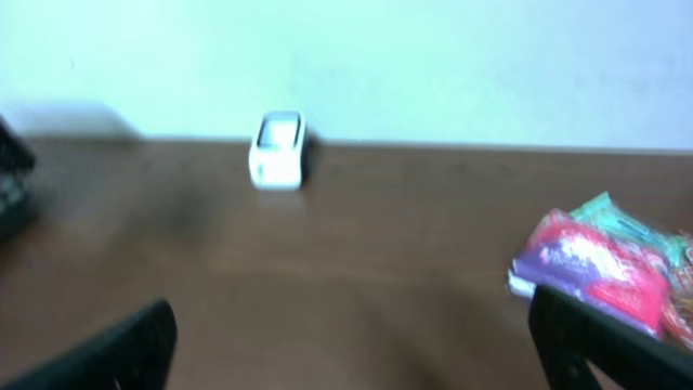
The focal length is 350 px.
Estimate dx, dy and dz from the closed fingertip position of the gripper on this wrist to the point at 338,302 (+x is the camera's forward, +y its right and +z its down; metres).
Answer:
(0.327, -0.006, 0.096)

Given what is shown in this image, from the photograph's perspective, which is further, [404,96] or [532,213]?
[404,96]

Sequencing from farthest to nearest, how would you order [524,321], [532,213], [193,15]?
1. [193,15]
2. [532,213]
3. [524,321]

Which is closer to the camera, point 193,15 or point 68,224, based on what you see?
point 68,224

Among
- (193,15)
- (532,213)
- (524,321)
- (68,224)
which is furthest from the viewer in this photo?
(193,15)

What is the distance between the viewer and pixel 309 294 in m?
0.43

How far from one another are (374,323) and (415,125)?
0.41 metres

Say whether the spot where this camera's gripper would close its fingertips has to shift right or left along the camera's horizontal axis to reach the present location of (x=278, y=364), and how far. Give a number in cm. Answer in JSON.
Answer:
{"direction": "left", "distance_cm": 6.7}

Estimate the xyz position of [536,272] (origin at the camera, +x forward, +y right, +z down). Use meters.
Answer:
(0.380, 0.211, 0.086)

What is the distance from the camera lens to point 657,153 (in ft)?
2.08

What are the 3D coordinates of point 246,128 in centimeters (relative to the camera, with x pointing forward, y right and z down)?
(75.0, -20.7, -13.9)

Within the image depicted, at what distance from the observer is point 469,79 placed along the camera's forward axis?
2.016 ft

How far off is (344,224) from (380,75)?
28.8cm

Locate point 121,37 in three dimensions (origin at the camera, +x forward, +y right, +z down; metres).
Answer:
(0.671, -0.427, -0.301)

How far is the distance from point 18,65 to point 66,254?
1.704 ft

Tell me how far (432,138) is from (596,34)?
299 millimetres

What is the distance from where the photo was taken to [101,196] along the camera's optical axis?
0.63 meters

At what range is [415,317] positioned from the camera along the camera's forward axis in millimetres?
399

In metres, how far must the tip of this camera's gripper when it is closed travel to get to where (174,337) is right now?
0.05

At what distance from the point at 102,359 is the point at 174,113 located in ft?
2.57

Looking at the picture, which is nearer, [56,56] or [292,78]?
[292,78]

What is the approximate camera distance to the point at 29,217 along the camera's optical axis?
1.926 ft

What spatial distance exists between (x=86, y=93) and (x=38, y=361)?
59.8 centimetres

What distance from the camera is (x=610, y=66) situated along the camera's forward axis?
0.57 m

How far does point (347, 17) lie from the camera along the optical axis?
58.5 centimetres

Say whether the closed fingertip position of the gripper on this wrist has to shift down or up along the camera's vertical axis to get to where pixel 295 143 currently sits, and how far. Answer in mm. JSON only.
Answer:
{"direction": "up", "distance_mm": 119}

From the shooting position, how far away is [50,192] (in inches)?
25.61
